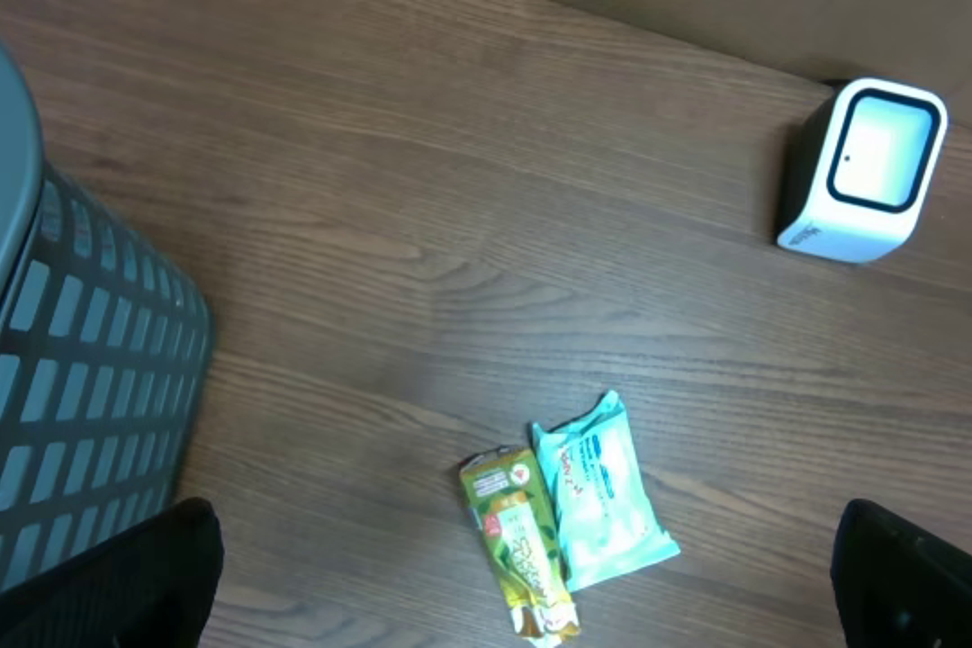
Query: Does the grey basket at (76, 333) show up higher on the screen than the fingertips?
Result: Yes.
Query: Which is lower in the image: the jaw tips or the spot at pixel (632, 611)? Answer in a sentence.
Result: The spot at pixel (632, 611) is lower in the image.
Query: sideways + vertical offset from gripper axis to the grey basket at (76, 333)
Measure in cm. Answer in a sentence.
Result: In the gripper frame, pointing the fingers straight at the grey basket at (76, 333) calls for a shift of 19.3 centimeters left and 4.2 centimeters down.
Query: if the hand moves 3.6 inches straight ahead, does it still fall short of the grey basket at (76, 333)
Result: Yes.
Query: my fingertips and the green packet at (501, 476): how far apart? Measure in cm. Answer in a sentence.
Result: From the fingertips, the distance to the green packet at (501, 476) comes to 32.8 centimeters.
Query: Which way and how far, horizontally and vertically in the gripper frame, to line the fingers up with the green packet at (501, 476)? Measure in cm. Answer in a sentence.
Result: Aligning the claw with the green packet at (501, 476) in the gripper frame takes 1.2 centimeters left and 20.6 centimeters down.
